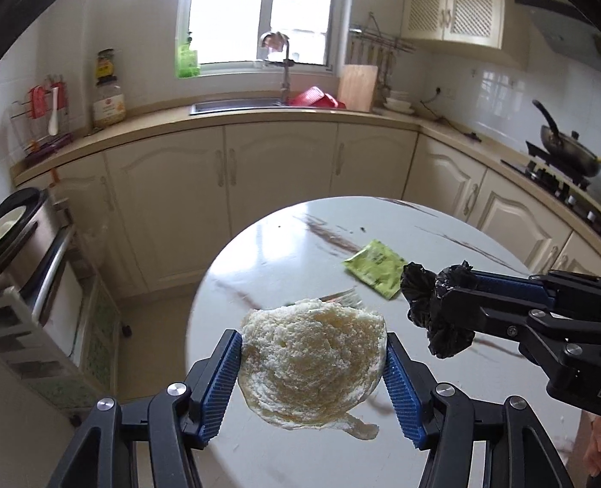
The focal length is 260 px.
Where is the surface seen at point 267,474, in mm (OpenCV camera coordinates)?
(-21, 137, 119)

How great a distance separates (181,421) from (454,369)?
0.699 ft

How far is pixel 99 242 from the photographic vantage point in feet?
2.406

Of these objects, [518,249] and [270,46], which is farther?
[270,46]

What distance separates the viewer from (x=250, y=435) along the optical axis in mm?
141

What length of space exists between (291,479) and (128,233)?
2.948 feet

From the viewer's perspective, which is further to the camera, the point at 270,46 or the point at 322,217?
the point at 270,46

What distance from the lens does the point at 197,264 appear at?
3.207ft

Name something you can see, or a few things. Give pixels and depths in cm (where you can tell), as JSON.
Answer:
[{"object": "sink", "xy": [236, 106]}, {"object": "pan", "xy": [565, 151]}, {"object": "green packet", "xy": [377, 268], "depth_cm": 28.5}, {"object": "bag", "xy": [432, 309], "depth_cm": 11.9}, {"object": "round white marble table", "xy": [291, 475], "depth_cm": 12.0}]

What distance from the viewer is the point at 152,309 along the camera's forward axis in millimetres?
1056

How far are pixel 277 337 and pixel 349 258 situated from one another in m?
0.216

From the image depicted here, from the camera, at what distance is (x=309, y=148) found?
0.888 m

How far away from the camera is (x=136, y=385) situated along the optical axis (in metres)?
0.761

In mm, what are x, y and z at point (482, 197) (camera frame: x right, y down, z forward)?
(658, -187, 827)

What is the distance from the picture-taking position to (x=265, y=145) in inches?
32.56

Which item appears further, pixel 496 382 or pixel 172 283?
pixel 172 283

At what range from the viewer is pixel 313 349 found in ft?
0.315

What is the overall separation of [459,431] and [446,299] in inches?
2.76
